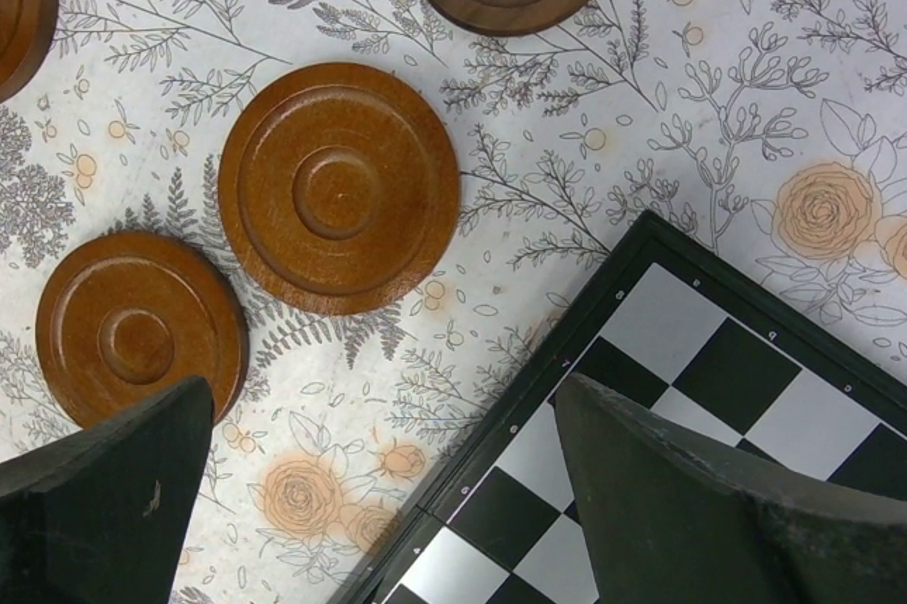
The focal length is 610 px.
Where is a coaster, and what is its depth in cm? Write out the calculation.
Position in the image: (338, 166)
Edges: (339, 63), (339, 313)
Size in the image = 313 - 63 = 250 px
Actual size ≈ 10.8 cm
Depth = focal length × actual size / size in the image = 610 × 10.8 / 250 = 26.4 cm
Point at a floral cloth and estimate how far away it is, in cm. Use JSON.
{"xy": [747, 103], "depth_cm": 24.5}
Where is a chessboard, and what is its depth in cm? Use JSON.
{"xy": [672, 329], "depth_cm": 24.3}
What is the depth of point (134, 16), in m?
0.282
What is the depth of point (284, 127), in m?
0.268
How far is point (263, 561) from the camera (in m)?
0.312
